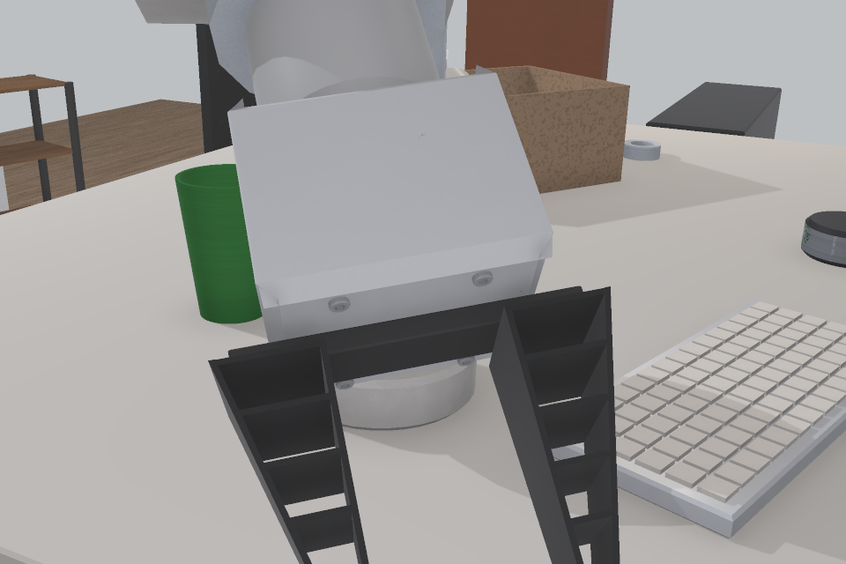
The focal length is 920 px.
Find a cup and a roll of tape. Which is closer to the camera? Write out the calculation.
Cup: pixel (218, 243), depth ≈ 69.2 cm
Roll of tape: pixel (641, 150), depth ≈ 127.4 cm
Compare the depths: 69.2 < 127.4
Closer to the camera: cup
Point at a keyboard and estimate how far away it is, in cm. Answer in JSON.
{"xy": [730, 414], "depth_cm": 56.5}
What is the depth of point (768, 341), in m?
0.669
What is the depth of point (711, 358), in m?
0.640
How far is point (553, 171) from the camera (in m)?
1.106
